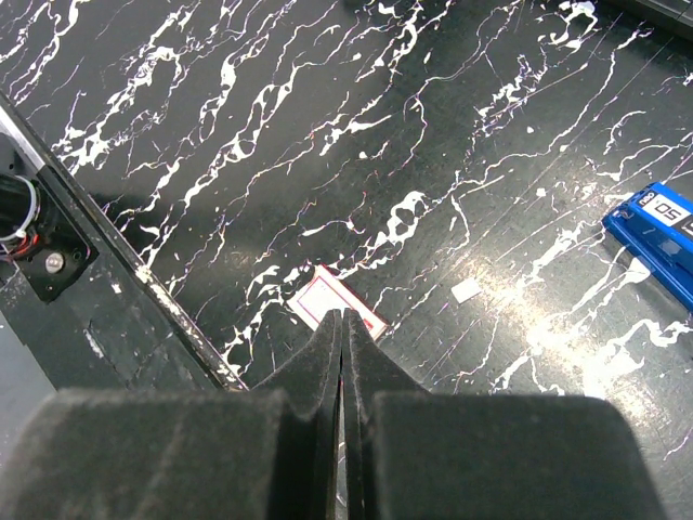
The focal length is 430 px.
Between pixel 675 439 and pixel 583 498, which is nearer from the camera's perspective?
pixel 583 498

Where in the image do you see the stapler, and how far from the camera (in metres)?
[650,233], 0.256 metres

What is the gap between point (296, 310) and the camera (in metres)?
0.319

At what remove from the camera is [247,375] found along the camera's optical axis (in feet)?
1.089

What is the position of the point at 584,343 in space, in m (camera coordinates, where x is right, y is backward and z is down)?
(0.155, -0.276, 0.052)

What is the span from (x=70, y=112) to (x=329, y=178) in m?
0.297

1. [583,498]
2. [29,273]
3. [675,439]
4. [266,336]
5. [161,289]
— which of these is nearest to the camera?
[583,498]

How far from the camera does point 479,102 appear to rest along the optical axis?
32.4 centimetres

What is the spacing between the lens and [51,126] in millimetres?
436

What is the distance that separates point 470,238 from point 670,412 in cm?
16.2

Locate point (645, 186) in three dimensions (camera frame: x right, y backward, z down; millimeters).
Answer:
(186, -261, -48)

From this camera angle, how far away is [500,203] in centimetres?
30.6

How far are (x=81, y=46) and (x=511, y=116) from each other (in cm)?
44.2

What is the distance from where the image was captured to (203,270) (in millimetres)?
359

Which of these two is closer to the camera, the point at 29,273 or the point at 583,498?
the point at 583,498

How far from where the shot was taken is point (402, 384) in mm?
84

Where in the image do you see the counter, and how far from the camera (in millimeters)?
(433, 130), 329 millimeters

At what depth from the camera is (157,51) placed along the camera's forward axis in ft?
1.368

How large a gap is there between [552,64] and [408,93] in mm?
108
